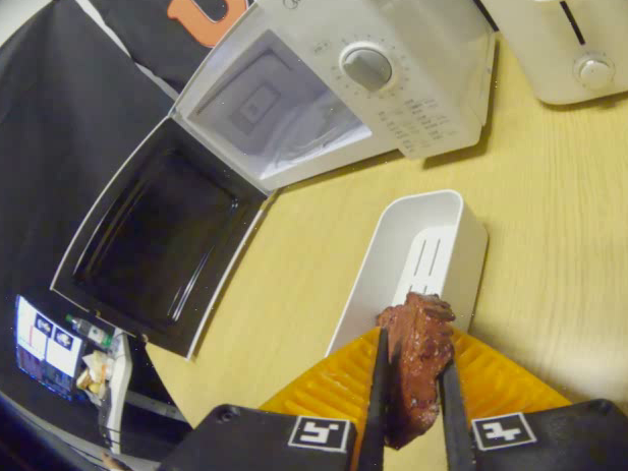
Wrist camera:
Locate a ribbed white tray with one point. <420, 257>
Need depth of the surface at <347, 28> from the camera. Seen from the camera, the surface at <347, 28> lies at a depth of 7.5 inches.
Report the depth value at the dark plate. I can't tell, because I don't see any dark plate.
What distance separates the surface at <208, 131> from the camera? From where the picture was taken, the surface at <208, 131> is about 18.6 inches away.
